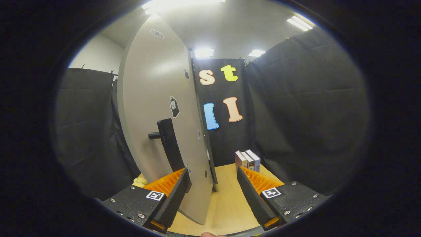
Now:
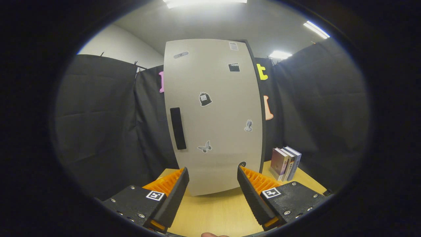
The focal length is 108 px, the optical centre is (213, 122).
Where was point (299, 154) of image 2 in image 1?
[258, 159]
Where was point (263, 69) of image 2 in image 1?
[233, 70]
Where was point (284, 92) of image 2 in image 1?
[255, 92]
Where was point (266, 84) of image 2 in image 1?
[236, 85]
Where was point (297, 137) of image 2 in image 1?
[269, 137]
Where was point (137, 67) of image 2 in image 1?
[114, 75]
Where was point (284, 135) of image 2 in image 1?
[256, 136]
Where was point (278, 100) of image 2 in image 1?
[248, 101]
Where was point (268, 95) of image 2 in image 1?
[237, 96]
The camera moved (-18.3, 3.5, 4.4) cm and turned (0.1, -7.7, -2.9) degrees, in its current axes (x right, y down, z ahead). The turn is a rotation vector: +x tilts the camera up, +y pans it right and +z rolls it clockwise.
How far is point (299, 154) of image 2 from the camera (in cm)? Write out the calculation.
Match in image 1: (258, 159)
Lens distortion: too large to triangulate
Depth by eye ~ 42.7 cm
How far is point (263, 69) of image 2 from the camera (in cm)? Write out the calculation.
Match in image 1: (233, 70)
Lens distortion: too large to triangulate
Depth by eye ~ 112.6 cm
